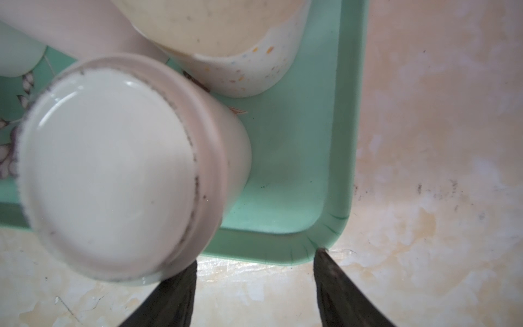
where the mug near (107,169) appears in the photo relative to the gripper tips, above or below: Above
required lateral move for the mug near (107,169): Left
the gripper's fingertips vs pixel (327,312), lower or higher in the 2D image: Higher
